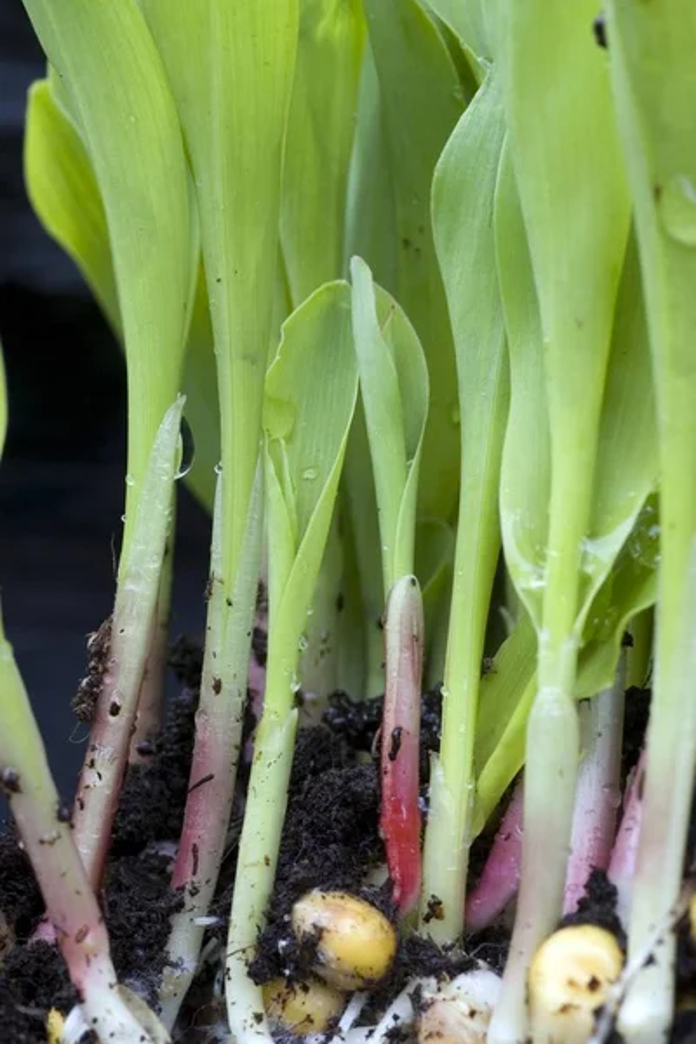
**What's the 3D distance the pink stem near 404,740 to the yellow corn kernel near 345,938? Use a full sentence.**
The pink stem near 404,740 and the yellow corn kernel near 345,938 are 0.018 meters apart.

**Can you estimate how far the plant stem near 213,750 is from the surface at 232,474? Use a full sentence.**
The vector from the surface at 232,474 to the plant stem near 213,750 has a length of 0.025 meters.

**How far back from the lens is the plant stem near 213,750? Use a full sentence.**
In this image, the depth of the plant stem near 213,750 is roughly 0.156 meters.

